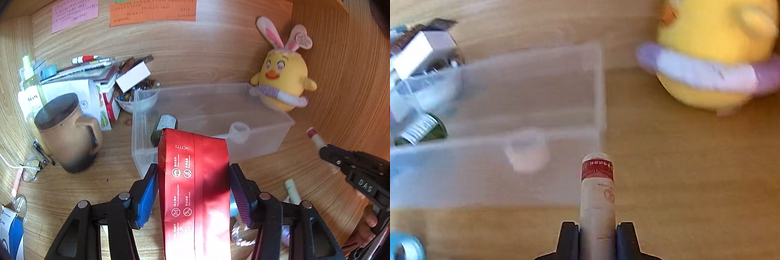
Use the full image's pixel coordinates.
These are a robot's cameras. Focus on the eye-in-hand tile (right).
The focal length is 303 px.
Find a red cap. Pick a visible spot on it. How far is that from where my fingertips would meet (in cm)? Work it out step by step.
Where the fingertips would meet: at (596, 242), depth ≈ 12.9 cm
Red cap: at (597, 169), depth ≈ 13.9 cm
Ahead = object depth - fingertip depth = 13.9 - 12.9 = 1.0 cm
Right of the fingertips ≈ 0.1 cm
Down from the fingertips ≈ -3.2 cm
Distance = √(ahead² + right² + down²) = √(1.0² + 0.1² + (-3.2)²) = 3.4 cm
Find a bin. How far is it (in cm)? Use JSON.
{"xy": [551, 176], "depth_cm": 21.9}
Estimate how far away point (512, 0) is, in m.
0.37
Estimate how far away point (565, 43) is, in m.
0.41
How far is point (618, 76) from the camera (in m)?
0.41
